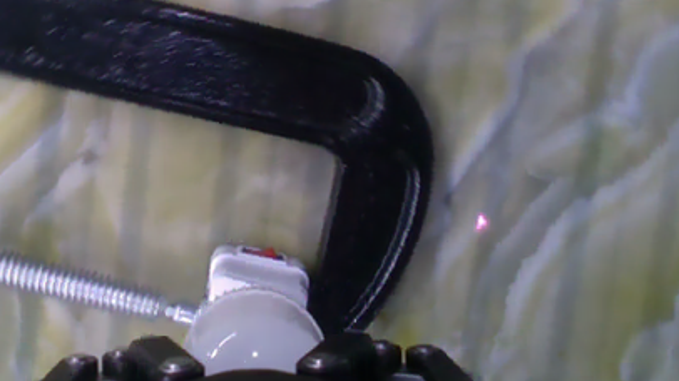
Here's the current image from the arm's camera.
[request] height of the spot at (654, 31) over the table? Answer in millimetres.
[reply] about 0 millimeters
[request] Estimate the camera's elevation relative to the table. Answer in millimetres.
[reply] about 338 millimeters
